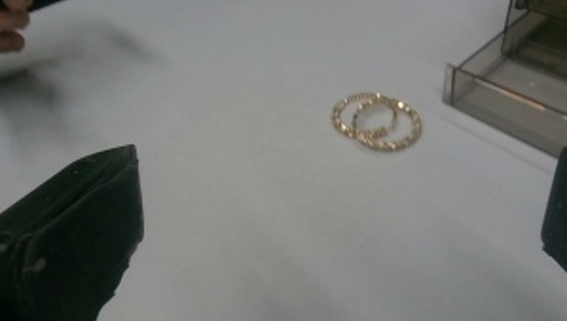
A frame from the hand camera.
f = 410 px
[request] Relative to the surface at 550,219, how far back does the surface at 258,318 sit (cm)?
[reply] 10.6 cm more distance.
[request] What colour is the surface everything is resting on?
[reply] The surface is a pale greyish white.
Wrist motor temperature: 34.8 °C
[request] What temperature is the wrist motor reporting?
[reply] 34.8 °C
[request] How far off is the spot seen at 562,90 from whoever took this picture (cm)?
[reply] The spot seen at 562,90 sits about 25.3 cm away.
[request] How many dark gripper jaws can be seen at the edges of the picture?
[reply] Two dark gripper jaws are visible, one on each side.
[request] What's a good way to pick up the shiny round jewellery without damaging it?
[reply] Grip the rim gently, without squeezing hard.
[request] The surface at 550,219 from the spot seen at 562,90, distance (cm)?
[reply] It's about 21.8 cm.
